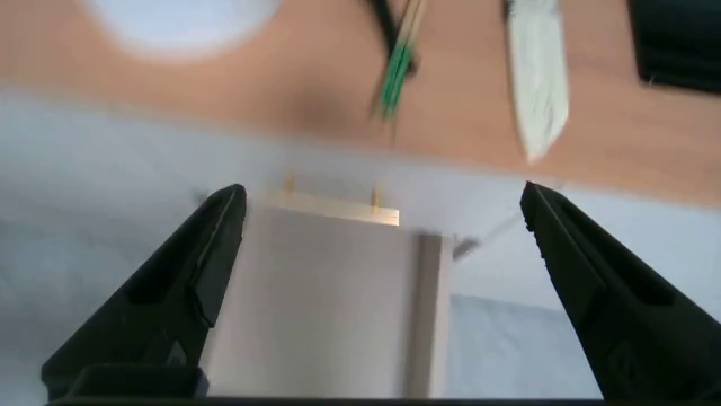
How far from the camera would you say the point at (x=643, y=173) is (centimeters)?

Approximately 28.0 centimeters.

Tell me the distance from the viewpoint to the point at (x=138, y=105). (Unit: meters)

Approximately 0.268 meters.

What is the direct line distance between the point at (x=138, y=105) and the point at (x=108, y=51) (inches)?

Approximately 2.2 inches.

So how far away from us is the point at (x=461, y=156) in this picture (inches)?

Approximately 10.7 inches.

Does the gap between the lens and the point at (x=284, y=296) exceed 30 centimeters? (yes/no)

Yes.

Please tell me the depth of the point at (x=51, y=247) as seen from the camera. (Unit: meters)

Approximately 0.944 meters.

